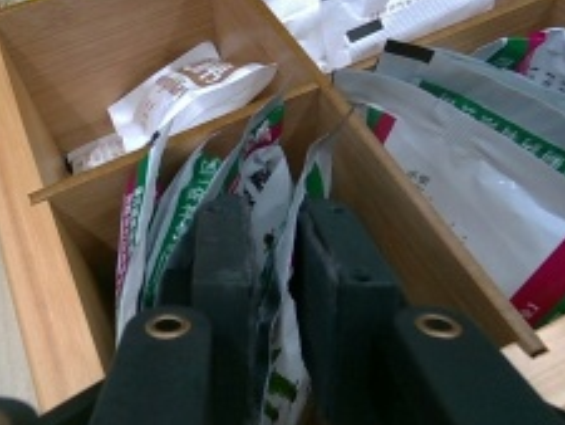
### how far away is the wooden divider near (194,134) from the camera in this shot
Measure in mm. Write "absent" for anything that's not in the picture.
Approx. 121 mm.

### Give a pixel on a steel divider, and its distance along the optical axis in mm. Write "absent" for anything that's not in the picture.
absent

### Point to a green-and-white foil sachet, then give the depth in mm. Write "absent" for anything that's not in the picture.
(262,172), 127 mm

